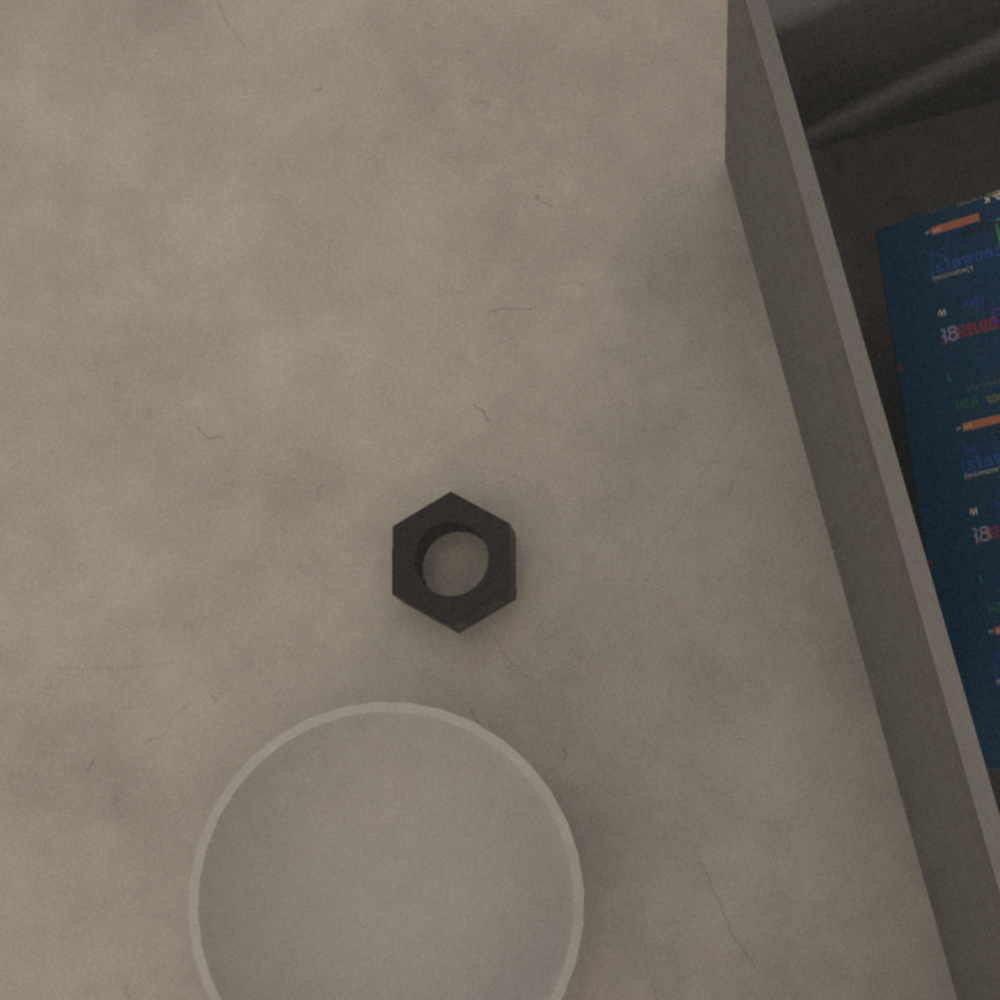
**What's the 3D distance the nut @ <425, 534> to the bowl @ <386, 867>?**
10.9 cm

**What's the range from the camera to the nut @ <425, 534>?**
66.0 cm

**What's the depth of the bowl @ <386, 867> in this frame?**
65.6 cm

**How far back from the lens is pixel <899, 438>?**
66.5 cm

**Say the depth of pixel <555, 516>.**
67.5 cm

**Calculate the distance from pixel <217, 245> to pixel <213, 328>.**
3.0 cm

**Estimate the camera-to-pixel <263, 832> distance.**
64.5 cm

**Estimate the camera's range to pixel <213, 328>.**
69.9 cm

